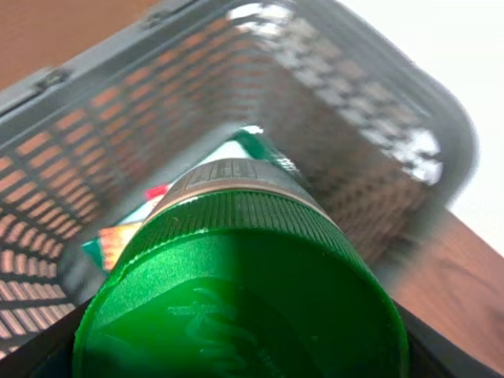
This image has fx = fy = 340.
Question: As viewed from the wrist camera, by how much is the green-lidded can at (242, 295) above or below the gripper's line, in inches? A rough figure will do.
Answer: Looks like 1 inch up.

